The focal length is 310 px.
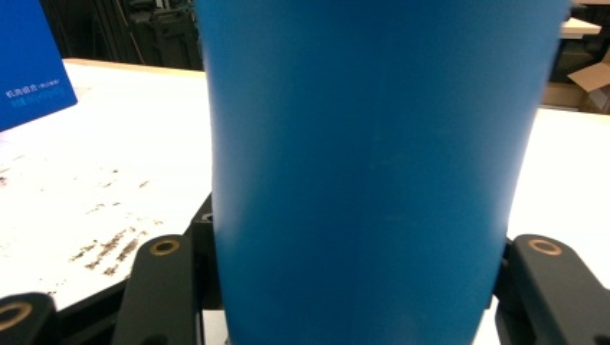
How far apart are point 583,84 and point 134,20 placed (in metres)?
3.104

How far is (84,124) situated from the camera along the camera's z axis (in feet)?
0.959

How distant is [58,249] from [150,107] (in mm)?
202

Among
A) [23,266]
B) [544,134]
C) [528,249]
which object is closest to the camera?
[528,249]

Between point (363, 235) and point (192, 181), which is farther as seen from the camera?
point (192, 181)

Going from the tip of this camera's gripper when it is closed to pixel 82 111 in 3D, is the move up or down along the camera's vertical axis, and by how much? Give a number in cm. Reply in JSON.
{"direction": "up", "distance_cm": 6.9}

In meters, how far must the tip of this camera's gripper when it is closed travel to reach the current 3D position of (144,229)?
0.119

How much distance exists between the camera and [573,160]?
9.09 inches

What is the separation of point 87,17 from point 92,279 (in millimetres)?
2216

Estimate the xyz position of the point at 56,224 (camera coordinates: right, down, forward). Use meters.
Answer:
(-0.142, 0.030, 0.177)

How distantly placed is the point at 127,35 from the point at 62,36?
0.393 metres

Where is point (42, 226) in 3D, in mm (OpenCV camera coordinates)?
(-149, 31, 176)

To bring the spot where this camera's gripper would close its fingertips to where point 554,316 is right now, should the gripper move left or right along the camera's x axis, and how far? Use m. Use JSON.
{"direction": "right", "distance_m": 0.033}

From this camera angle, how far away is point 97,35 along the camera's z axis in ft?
6.023

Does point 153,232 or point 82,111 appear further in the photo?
point 82,111

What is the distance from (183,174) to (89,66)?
383 mm

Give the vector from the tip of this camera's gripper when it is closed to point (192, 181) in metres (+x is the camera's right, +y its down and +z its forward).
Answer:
(-0.085, 0.000, 0.100)

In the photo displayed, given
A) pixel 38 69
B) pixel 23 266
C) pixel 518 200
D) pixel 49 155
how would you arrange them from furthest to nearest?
pixel 38 69
pixel 49 155
pixel 518 200
pixel 23 266

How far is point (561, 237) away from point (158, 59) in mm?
2122

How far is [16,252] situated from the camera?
160 millimetres

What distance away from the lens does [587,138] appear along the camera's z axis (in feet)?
0.850

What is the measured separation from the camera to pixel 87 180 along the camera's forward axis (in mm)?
215

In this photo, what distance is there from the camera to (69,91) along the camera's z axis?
0.326m

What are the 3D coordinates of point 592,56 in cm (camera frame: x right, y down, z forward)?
(240.2, -96.4, 260.2)

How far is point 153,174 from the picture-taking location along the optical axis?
220 millimetres

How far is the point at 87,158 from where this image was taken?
0.240 m

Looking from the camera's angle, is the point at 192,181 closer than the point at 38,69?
Yes
